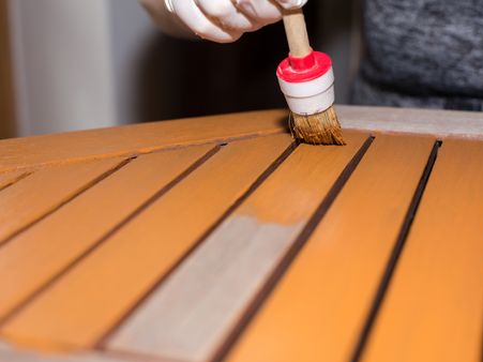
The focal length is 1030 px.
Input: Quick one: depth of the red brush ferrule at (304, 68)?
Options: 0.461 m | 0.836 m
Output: 0.836 m
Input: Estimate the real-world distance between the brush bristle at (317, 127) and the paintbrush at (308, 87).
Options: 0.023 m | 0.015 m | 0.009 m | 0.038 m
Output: 0.038 m
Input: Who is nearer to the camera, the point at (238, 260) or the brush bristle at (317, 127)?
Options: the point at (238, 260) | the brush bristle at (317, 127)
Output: the point at (238, 260)
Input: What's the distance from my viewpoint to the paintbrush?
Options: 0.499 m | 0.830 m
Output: 0.830 m
